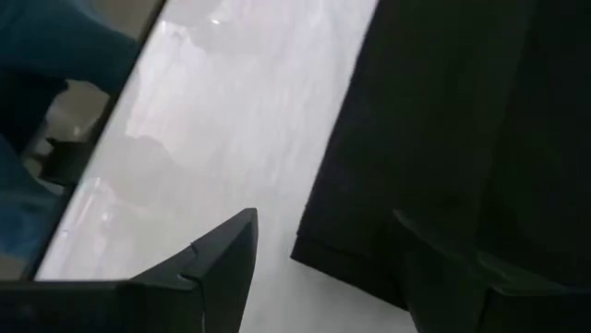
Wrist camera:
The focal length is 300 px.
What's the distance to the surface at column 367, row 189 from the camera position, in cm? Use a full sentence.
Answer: The surface at column 367, row 189 appears at a camera distance of 12.5 cm.
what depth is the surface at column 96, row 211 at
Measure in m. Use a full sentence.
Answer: The surface at column 96, row 211 appears at a camera distance of 0.163 m.
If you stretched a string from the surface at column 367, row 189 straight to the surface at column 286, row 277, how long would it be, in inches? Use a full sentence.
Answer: A straight line from the surface at column 367, row 189 to the surface at column 286, row 277 would be 2.1 in long.
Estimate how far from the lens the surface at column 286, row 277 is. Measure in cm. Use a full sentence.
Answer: The surface at column 286, row 277 appears at a camera distance of 13.3 cm.
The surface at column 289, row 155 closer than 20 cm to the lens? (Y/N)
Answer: Y
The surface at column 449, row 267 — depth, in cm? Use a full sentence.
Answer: The surface at column 449, row 267 has a depth from the camera of 7.0 cm.
